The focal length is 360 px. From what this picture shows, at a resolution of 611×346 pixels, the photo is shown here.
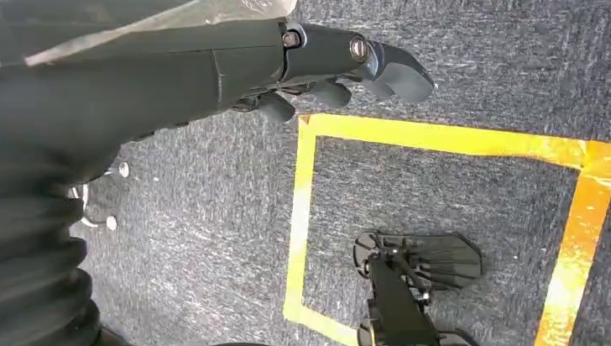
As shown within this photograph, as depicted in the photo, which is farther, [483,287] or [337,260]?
[337,260]

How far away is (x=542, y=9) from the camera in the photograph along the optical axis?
46.3cm

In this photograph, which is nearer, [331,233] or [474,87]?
[474,87]

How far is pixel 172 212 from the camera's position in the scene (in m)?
1.005

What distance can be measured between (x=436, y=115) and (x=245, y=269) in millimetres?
573

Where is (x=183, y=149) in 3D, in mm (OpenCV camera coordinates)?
(-304, -59, 927)

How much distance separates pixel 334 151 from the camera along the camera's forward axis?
2.236 feet

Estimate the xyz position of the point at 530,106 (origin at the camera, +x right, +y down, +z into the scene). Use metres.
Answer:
(0.317, -0.094, 0.484)

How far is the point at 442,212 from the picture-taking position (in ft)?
1.887

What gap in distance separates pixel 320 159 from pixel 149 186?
578 millimetres

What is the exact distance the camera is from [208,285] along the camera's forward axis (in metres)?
0.963

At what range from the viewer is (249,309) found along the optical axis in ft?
2.909

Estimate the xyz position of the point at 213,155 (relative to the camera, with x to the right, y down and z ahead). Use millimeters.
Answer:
(-216, -40, 873)

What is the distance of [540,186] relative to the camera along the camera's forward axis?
487mm

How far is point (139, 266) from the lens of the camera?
1144 millimetres

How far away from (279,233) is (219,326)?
36.8 cm

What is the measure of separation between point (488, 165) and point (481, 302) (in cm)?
22.4

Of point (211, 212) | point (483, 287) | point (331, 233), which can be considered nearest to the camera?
point (483, 287)

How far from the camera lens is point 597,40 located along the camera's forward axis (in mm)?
433

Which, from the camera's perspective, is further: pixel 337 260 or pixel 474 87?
pixel 337 260

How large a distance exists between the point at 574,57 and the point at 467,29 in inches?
5.76

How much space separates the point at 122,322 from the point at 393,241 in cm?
108.3

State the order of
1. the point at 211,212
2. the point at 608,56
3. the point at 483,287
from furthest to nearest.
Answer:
the point at 211,212 > the point at 483,287 > the point at 608,56
